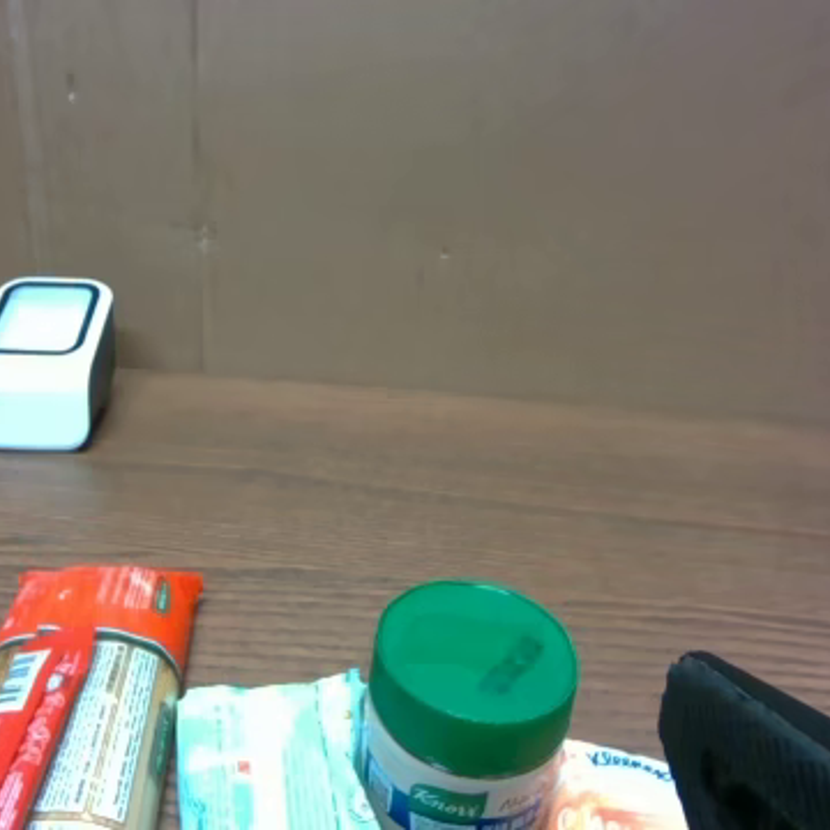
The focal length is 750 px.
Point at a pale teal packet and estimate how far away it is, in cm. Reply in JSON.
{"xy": [263, 738], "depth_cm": 27.7}
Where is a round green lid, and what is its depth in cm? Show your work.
Location: (476, 667)
Edge pixels: (372, 665), (575, 694)
Span in pixels = √((575 - 372)² + (694 - 665)²) = 205 px
True span ≈ 6.2 cm
Depth = focal length · true span / span in pixels = 750 · 6.2 / 205 = 22.7 cm
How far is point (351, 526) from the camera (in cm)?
44.4
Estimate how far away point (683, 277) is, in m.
0.555
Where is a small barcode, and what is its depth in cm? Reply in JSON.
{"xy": [8, 702], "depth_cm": 26.8}
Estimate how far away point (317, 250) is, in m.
0.591
